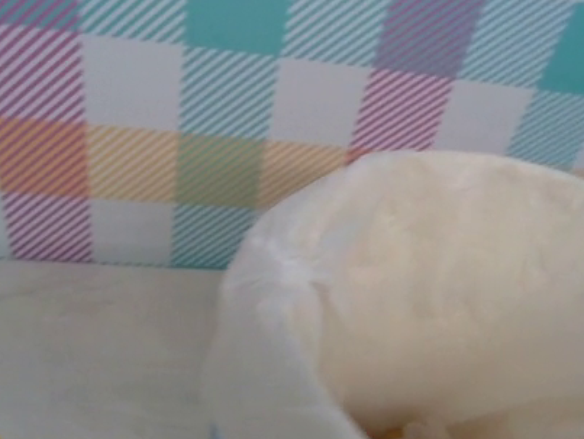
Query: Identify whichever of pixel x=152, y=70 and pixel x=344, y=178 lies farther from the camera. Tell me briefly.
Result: Of pixel x=152, y=70 and pixel x=344, y=178, the one with the larger depth is pixel x=152, y=70.
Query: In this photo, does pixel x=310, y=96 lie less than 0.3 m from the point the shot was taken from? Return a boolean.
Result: false
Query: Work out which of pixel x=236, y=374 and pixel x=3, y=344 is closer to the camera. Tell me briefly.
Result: Between pixel x=236, y=374 and pixel x=3, y=344, the one more in the foreground is pixel x=236, y=374.
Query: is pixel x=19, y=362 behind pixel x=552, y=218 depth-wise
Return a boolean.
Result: true
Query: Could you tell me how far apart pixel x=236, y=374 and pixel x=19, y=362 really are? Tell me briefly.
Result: Pixel x=236, y=374 and pixel x=19, y=362 are 0.39 m apart.
